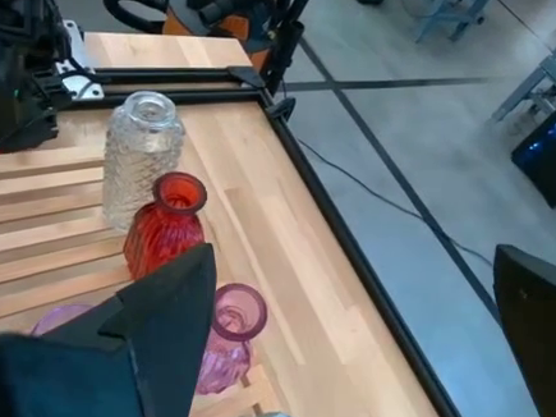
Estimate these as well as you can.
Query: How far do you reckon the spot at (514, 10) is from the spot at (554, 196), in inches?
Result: approximately 120.9 in
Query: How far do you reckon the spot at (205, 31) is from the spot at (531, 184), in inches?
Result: approximately 87.8 in
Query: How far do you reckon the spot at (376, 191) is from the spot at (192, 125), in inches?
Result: approximately 57.4 in
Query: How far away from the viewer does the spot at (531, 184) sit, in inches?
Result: approximately 100.3 in
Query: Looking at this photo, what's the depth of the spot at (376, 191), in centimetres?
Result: approximately 202.6 cm
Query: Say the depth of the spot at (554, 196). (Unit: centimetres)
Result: approximately 248.4 cm
